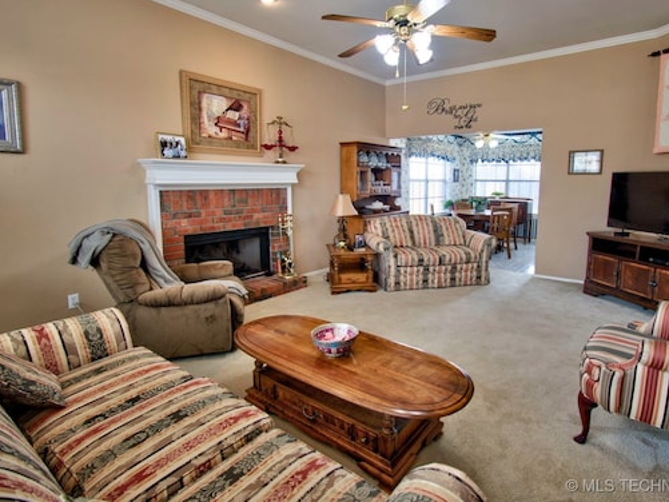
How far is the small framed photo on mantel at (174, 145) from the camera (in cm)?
344.6
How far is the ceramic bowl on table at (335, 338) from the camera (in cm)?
185.8
